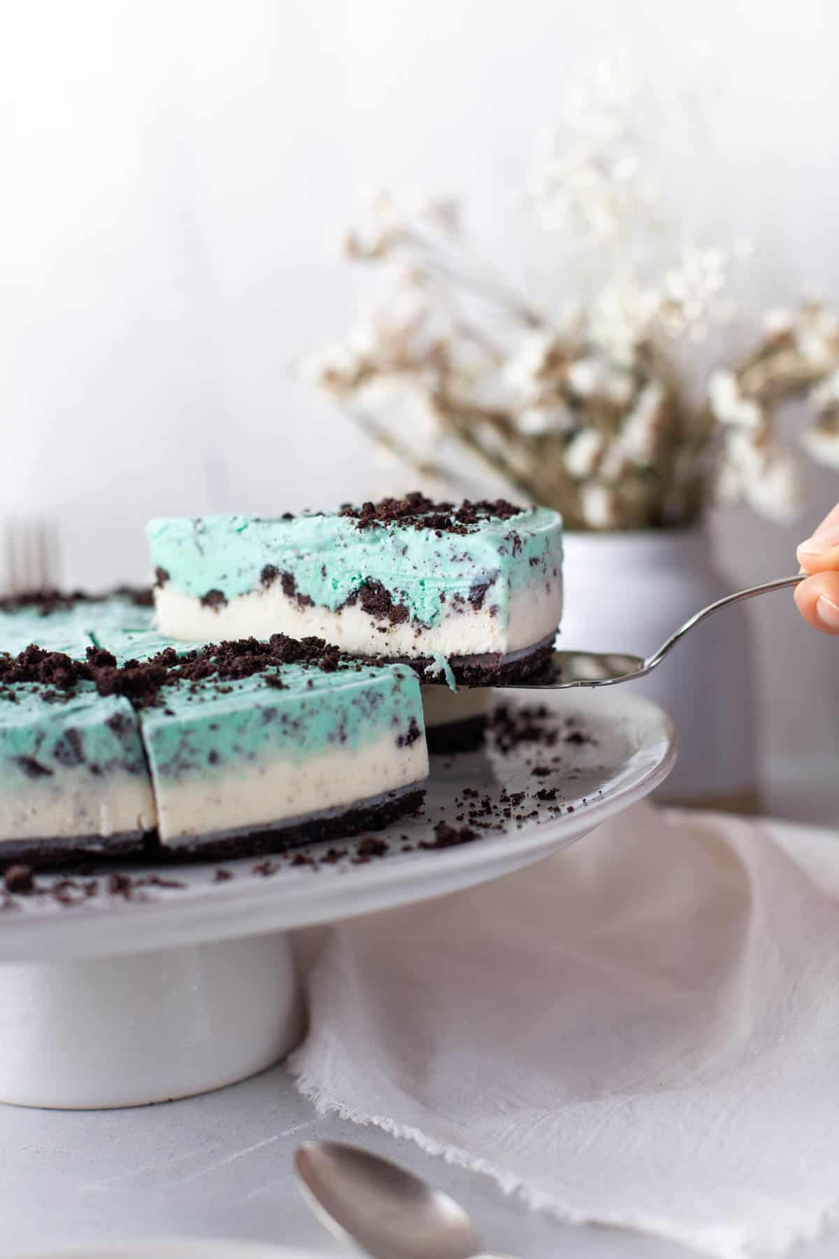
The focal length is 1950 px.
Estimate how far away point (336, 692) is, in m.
0.466
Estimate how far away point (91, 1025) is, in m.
0.478
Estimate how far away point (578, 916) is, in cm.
55.5
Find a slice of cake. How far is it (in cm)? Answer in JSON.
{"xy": [375, 580], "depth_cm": 52.6}
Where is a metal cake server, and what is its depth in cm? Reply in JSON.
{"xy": [624, 664], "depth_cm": 54.7}
